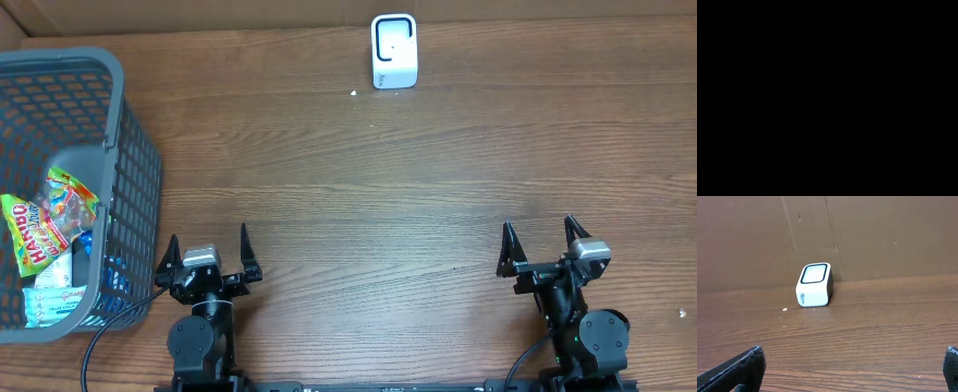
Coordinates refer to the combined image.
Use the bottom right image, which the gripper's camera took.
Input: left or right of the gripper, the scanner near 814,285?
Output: Left
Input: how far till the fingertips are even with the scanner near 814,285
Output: 38.8 cm
